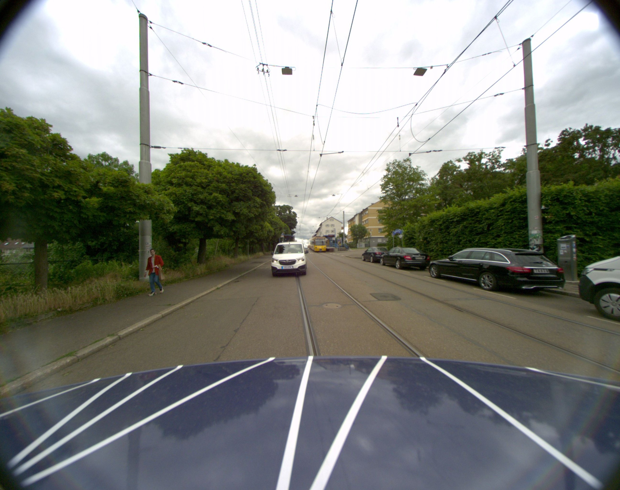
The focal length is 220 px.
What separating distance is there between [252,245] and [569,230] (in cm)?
2754

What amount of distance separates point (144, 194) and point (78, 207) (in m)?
2.08

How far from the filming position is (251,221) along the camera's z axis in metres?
13.0

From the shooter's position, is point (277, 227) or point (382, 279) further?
point (277, 227)

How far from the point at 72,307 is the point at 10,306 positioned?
109 centimetres

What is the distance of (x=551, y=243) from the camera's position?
9.01m

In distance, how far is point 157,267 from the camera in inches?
288

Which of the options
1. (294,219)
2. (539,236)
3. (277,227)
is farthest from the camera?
(294,219)

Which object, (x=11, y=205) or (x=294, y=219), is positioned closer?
(x=11, y=205)

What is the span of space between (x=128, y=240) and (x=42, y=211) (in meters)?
14.6

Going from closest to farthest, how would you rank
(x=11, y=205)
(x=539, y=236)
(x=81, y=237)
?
(x=11, y=205) → (x=81, y=237) → (x=539, y=236)

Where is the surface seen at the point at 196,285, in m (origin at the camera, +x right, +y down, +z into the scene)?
(-5.15, 1.69, 9.75)

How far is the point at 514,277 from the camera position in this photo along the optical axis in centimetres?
656

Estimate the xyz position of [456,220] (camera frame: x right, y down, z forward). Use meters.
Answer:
(9.53, -1.76, 14.27)

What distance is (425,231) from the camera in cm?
1748

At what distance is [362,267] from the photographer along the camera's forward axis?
46.8ft

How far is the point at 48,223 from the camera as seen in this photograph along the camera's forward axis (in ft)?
15.9

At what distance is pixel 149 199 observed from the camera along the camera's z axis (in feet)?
21.2

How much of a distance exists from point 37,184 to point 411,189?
27.1m

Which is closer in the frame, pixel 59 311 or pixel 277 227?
pixel 59 311

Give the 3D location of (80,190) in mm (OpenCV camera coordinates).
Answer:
(-5106, -1265, 4819)

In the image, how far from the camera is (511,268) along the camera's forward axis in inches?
260

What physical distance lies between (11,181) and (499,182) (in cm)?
4328
